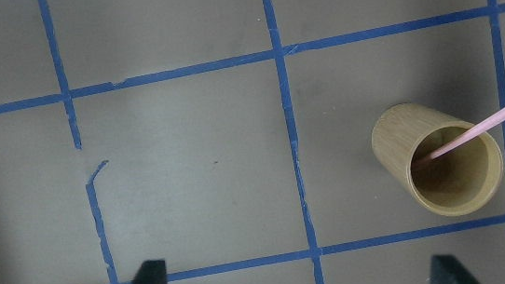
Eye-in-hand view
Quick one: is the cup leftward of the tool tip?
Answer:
nope
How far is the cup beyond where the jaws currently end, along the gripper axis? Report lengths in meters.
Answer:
0.250 meters
